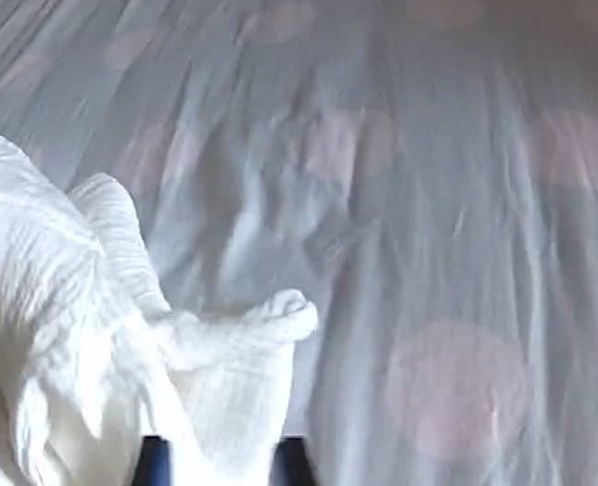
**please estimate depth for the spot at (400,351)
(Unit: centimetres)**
~26.0 cm

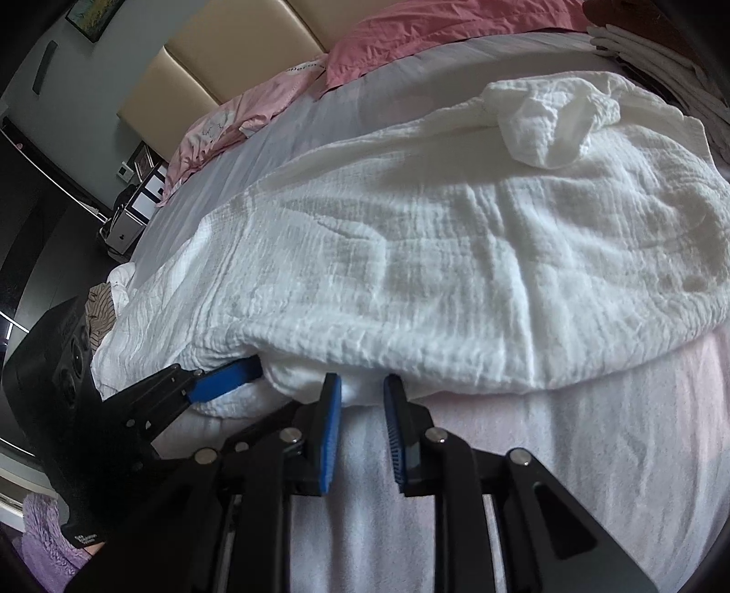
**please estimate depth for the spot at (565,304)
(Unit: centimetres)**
~9.7 cm

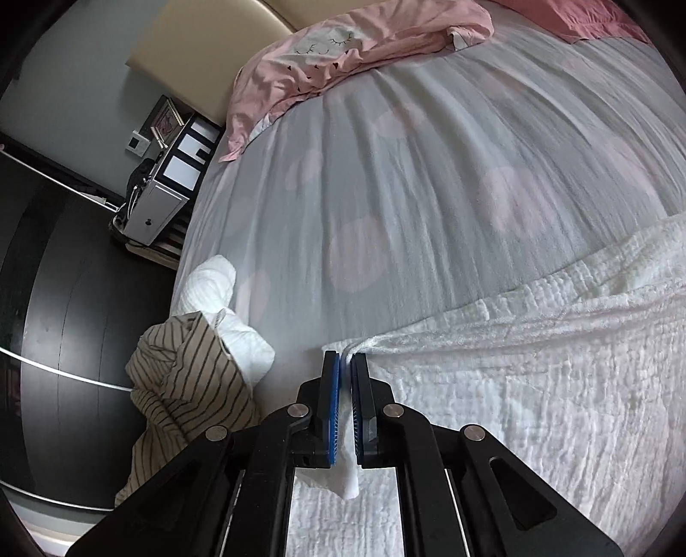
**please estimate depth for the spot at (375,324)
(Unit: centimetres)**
~21.0 cm

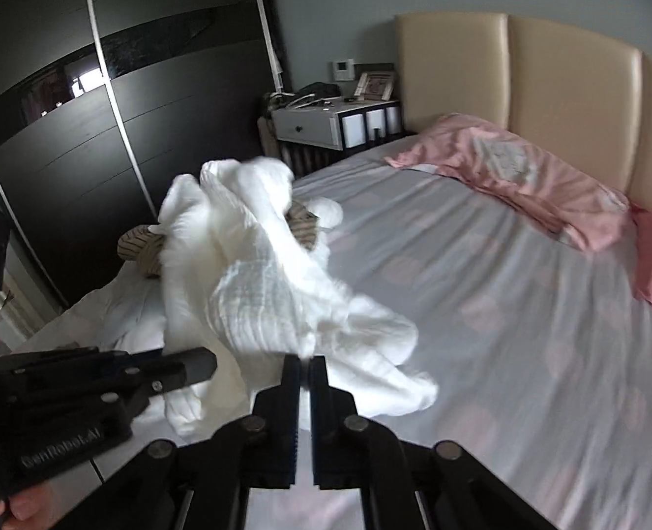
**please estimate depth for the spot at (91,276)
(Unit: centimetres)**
~129.6 cm

